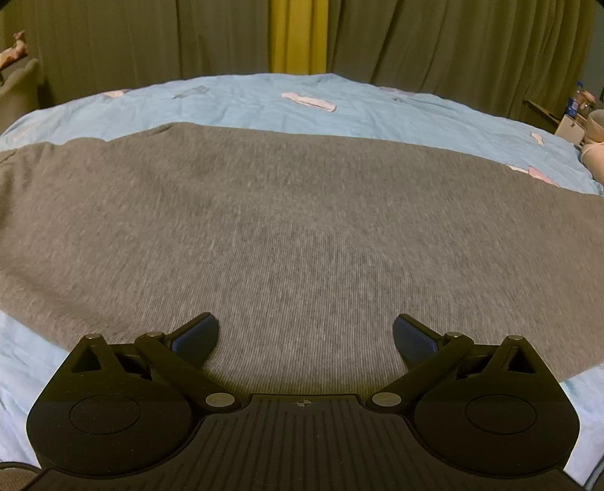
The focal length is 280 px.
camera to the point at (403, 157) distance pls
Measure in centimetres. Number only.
22.2
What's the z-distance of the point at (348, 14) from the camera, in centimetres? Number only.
82.3
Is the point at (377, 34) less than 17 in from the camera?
No
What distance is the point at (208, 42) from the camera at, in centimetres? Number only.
88.7
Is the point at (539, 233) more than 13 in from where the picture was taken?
No
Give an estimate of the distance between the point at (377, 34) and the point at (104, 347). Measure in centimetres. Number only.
127.4
